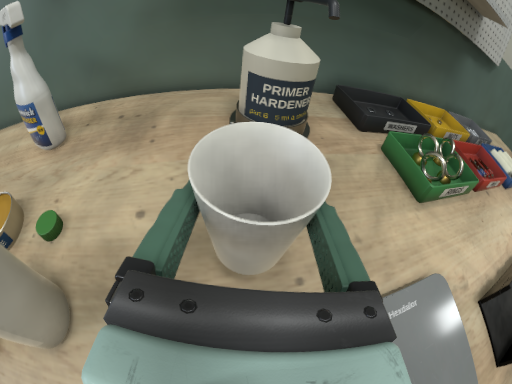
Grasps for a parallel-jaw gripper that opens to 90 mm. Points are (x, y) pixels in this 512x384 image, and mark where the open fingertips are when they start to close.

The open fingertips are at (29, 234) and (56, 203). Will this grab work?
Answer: No

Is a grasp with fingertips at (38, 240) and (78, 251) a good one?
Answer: No

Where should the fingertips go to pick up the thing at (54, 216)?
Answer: [[38, 245], [65, 211]]

